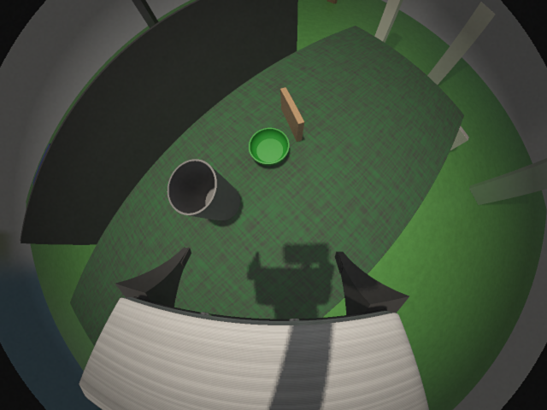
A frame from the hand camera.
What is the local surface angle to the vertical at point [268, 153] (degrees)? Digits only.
90
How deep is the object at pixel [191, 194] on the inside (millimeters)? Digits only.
134
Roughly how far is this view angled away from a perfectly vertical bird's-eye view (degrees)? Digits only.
9
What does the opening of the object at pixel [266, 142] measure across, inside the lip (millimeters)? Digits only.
76
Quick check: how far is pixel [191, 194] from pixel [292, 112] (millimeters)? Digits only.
237
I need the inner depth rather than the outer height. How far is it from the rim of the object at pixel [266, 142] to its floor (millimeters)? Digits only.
25
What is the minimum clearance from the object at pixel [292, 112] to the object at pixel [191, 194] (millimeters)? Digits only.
161
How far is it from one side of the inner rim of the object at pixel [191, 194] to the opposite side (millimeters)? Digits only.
75
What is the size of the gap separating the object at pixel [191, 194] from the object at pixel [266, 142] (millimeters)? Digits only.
66
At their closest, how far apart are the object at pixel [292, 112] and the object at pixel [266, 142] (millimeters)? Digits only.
20
